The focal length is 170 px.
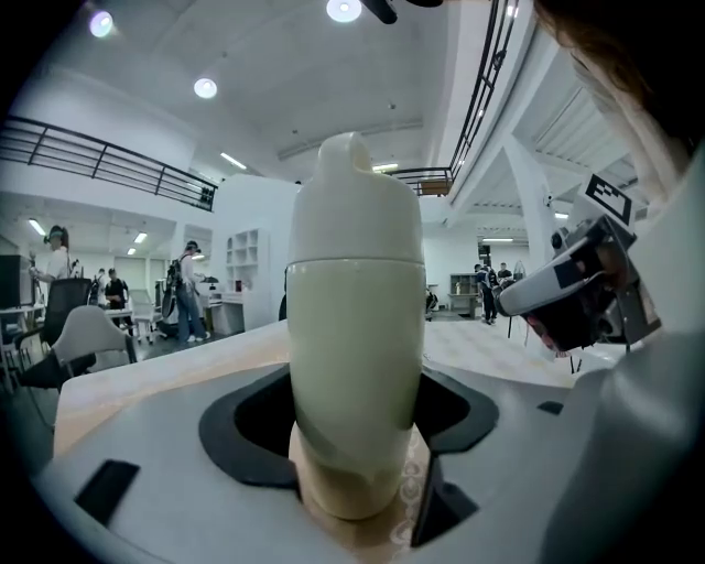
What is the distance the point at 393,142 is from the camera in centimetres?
518.8

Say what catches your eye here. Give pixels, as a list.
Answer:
- bottle [356,376]
- paler domed lid [356,198]

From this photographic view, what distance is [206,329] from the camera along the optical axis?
2.534 metres

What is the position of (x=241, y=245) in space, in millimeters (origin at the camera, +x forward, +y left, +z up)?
(2788, 2139, 686)

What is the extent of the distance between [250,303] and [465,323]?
287.3 centimetres

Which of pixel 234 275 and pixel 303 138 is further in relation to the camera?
pixel 303 138

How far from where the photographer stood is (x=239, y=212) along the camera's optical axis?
303.0 cm

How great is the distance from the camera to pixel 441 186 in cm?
362.6

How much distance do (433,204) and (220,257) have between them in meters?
5.141

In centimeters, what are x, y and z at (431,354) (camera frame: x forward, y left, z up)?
(30.4, -15.6, -14.9)

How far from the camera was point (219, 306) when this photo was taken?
2.453 meters

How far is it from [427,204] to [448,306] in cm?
297.7

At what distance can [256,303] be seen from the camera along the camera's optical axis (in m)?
2.575

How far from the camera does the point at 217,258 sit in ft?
10.316

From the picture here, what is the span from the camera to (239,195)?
304.8 cm

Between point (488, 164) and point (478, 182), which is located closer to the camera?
point (488, 164)

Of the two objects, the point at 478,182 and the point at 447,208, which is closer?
the point at 478,182

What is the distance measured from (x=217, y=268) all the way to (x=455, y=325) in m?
4.339
